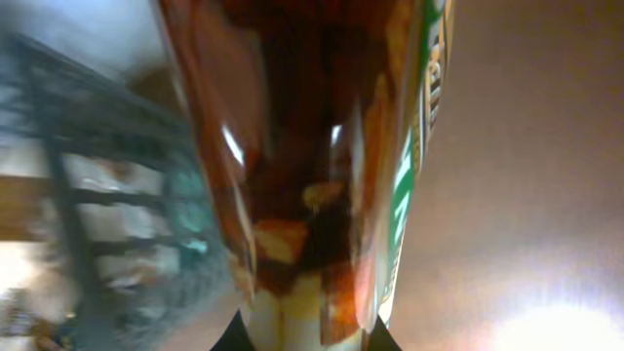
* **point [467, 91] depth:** 378 millimetres
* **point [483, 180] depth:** 366 millimetres
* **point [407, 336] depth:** 60 millimetres
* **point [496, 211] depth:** 360 millimetres
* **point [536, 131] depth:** 355 millimetres
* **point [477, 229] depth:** 364 millimetres
